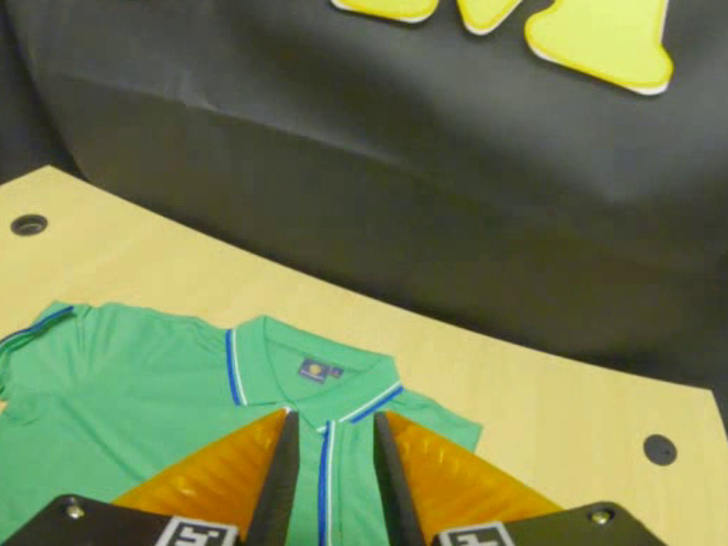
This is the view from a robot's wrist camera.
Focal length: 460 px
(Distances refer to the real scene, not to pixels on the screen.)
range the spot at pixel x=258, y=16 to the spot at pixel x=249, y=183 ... 23.5 centimeters
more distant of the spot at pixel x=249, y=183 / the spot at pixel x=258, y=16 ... the spot at pixel x=249, y=183
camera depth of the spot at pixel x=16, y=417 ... 28.6 centimeters
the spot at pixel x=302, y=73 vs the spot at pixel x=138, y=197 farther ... the spot at pixel x=138, y=197
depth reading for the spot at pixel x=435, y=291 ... 55.9 centimeters
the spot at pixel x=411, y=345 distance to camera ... 51.2 centimeters
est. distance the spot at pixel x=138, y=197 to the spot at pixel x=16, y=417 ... 42.2 centimeters
